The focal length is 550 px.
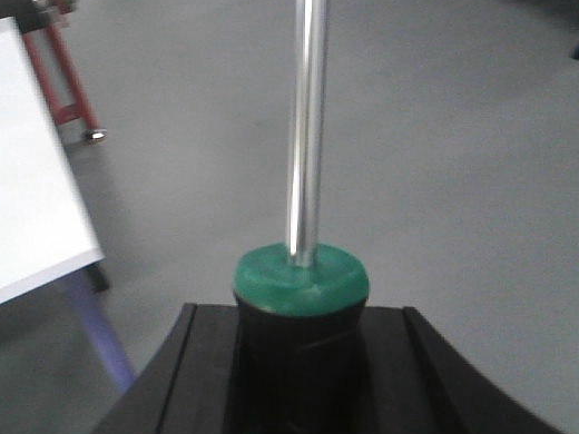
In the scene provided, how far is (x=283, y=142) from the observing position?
1.90m

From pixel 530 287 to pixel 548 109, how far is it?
0.77m

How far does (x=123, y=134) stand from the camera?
2027mm

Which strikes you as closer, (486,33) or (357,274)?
(357,274)

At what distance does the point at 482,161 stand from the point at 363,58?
738mm

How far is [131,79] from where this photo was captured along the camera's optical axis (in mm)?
2265

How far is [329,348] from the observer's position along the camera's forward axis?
0.10 m

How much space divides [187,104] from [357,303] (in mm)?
2106

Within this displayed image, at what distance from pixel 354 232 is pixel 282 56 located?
1013 mm

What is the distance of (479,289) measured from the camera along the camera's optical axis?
1.42 meters

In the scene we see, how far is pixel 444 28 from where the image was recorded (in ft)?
7.53

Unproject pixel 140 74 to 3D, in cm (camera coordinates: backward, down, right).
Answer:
(-228.5, -59.2, -61.2)

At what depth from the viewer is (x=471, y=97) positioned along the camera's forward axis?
195.7 centimetres

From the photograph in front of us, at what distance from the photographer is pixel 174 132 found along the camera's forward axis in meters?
2.00

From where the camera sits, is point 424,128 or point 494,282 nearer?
point 494,282

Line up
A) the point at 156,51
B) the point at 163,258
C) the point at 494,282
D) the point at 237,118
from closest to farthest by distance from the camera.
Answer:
the point at 494,282, the point at 163,258, the point at 237,118, the point at 156,51

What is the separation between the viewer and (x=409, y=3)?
8.093 feet

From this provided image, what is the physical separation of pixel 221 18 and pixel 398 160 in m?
1.26

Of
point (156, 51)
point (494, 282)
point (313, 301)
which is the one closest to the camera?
point (313, 301)

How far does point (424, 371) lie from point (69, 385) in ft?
4.75

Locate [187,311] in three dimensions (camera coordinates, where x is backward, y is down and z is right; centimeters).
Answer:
(-10.6, 1.8, -1.9)

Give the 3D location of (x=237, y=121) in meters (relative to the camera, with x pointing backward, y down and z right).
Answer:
(-2.010, -0.349, -0.189)
